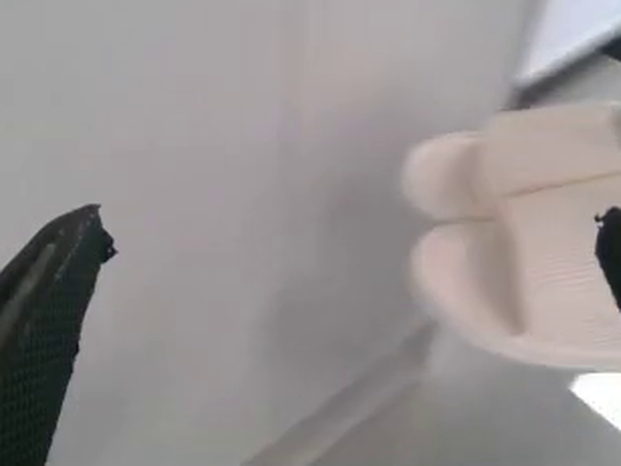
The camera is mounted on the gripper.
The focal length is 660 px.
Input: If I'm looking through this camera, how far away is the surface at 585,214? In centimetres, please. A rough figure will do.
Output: 36cm
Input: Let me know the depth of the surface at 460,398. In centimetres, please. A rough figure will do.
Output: 86cm
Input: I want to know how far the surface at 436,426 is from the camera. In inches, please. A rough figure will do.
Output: 33in
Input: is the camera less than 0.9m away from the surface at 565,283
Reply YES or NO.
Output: YES
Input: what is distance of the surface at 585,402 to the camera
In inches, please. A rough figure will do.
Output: 34in
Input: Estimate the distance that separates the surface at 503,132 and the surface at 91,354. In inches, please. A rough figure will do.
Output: 10in
